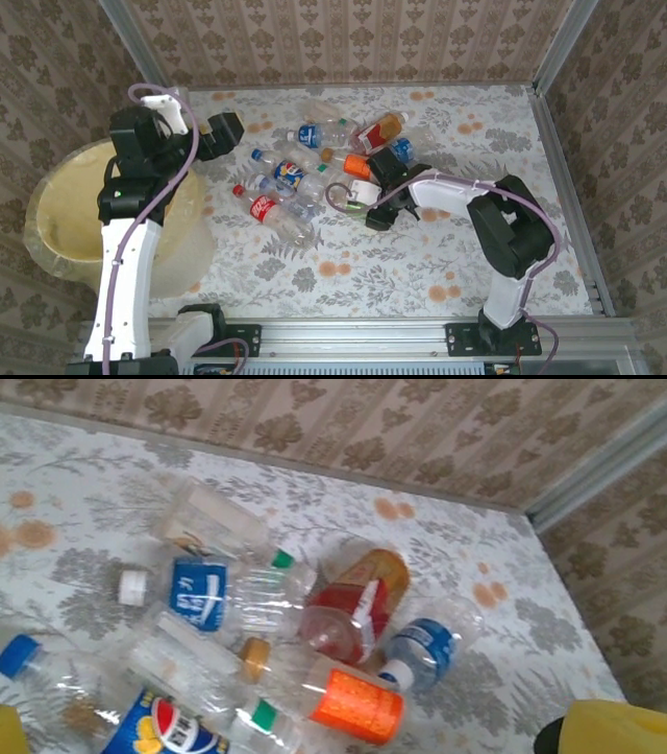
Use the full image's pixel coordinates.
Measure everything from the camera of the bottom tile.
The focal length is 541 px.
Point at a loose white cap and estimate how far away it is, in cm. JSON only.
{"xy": [131, 586], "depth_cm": 46.1}
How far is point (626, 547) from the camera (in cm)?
86.4
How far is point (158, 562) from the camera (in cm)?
52.3
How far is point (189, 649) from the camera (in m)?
0.423
